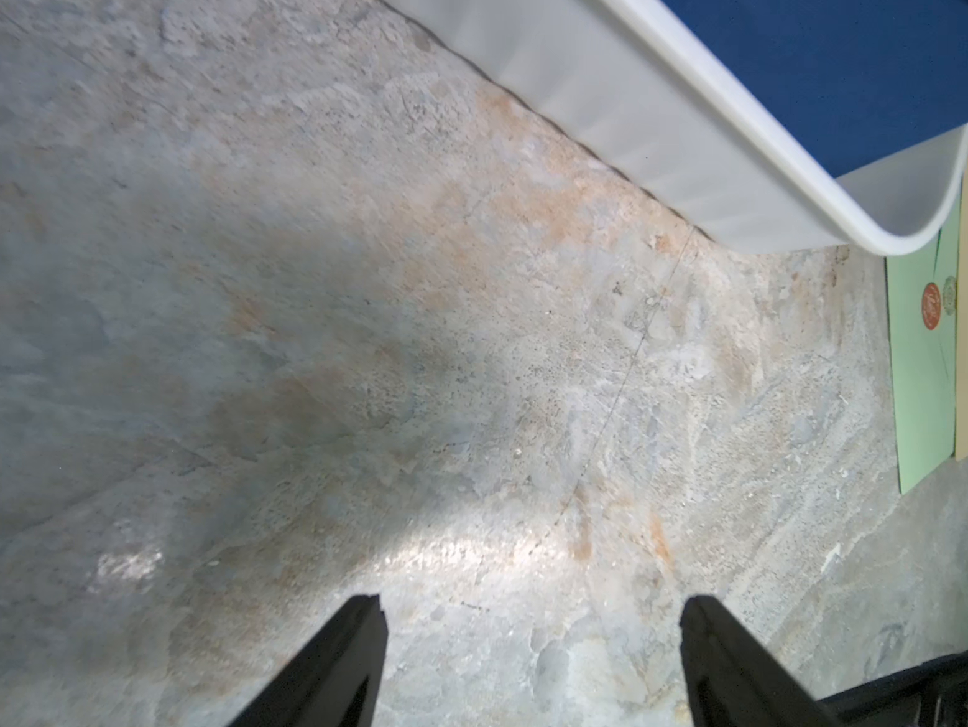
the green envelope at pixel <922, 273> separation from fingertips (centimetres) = 33.3
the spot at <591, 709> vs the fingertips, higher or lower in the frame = lower
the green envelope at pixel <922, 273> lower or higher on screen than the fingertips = higher
